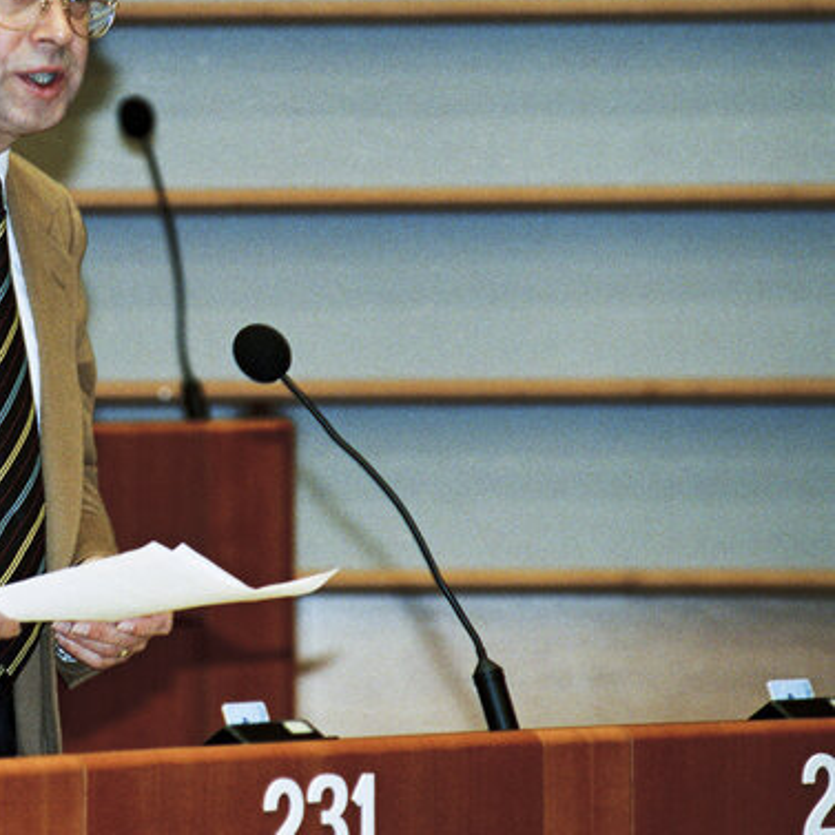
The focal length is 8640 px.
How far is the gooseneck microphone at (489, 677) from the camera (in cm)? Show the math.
Edge pixels: (242, 325), (520, 727)
Physical size across the view ≈ 37.5 cm
Size in the image = √((520 - 242)² + (727 - 325)²) = 489 px
Distance = focal length · physical size / size in the image = 8640 · 37.5 / 489 = 662.6 cm
